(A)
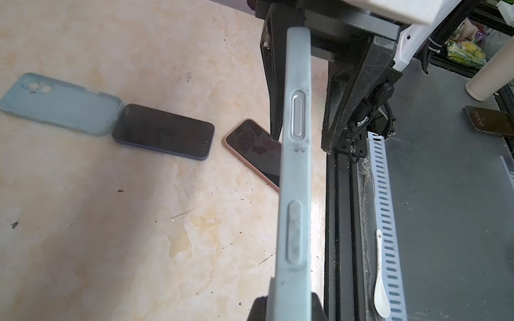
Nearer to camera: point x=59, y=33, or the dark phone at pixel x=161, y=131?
dark phone at pixel x=161, y=131
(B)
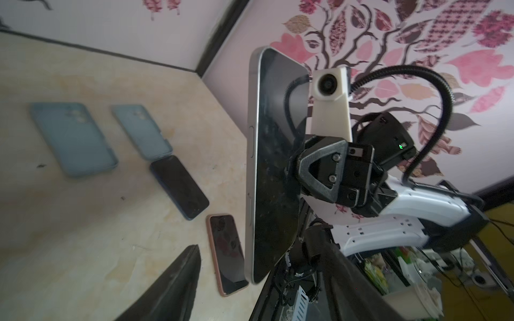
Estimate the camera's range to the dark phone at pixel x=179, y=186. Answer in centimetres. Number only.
41.1
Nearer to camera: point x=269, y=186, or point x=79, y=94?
point x=269, y=186
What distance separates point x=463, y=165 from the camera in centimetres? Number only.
58.7
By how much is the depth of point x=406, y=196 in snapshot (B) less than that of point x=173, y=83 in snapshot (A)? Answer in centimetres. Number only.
18.7
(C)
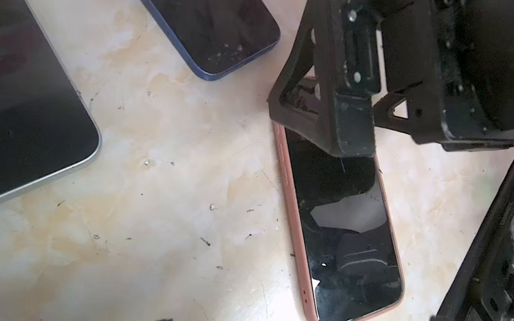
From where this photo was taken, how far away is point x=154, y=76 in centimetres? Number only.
18.5
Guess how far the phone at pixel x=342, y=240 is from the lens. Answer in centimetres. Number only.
19.4
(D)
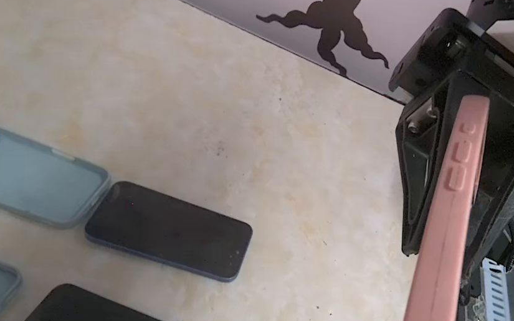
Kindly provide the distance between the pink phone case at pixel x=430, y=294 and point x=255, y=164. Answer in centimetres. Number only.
49.4
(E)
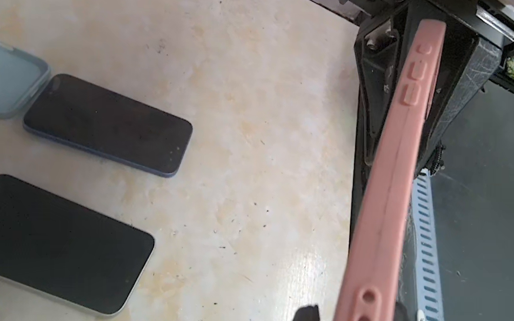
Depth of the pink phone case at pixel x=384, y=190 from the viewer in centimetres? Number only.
8.9
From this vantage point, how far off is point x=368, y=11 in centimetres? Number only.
21.9
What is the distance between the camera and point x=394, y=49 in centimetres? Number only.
20.8
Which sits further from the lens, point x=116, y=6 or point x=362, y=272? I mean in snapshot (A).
point x=116, y=6
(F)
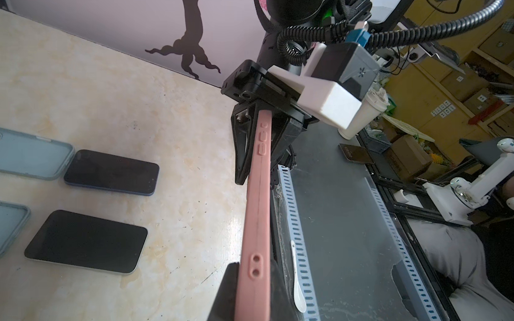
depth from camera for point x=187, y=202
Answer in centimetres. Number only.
42.1
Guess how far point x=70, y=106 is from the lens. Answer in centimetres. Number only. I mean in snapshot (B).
35.4
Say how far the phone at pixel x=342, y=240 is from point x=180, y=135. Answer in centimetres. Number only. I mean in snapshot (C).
11.3
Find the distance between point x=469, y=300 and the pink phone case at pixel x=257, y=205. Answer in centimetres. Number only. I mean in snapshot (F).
93.3
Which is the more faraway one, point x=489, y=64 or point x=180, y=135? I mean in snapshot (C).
point x=180, y=135
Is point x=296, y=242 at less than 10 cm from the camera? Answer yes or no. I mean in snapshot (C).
No
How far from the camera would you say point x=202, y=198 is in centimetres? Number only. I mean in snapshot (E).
45.1
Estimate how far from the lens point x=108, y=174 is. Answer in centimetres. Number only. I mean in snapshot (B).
33.1
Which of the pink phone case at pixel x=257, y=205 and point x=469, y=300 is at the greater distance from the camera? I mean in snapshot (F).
point x=469, y=300
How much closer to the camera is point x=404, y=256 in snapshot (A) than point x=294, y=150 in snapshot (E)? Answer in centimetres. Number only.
12.8
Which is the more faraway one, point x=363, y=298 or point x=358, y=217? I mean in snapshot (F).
point x=358, y=217
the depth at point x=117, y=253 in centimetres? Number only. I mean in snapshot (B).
27.7
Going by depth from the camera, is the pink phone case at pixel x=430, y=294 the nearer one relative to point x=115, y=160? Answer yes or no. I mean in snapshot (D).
Yes
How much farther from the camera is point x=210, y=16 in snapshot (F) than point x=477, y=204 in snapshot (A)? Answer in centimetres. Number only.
15.6
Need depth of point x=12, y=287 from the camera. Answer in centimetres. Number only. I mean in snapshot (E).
36.6
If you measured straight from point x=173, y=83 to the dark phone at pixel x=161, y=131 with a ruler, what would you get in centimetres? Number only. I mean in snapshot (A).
11.5
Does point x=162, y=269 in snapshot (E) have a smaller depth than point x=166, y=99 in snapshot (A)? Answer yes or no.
Yes
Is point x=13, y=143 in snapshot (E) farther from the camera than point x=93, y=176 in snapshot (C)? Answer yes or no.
Yes
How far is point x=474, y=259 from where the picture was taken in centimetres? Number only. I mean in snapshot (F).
76.9
